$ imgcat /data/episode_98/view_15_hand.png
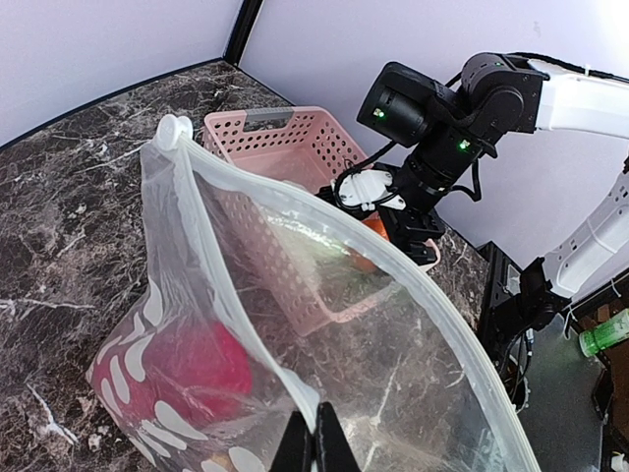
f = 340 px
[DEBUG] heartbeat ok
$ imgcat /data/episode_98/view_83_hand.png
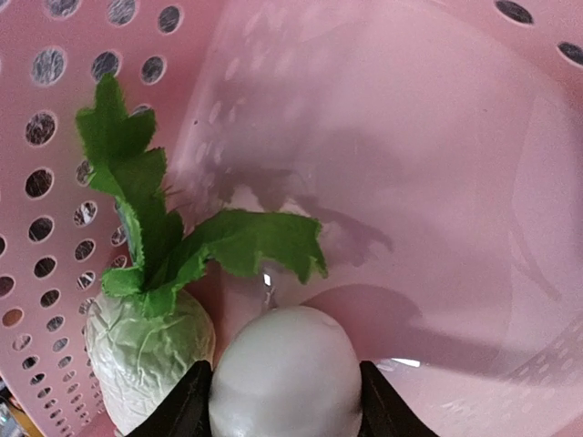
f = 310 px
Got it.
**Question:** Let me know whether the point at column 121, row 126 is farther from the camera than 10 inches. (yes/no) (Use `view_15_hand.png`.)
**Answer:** yes

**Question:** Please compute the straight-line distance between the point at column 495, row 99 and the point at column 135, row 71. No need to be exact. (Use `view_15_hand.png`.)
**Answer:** about 22 inches

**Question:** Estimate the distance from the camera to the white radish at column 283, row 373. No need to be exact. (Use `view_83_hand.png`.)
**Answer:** about 3 inches

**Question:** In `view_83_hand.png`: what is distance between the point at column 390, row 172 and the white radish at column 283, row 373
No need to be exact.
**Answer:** about 2 inches

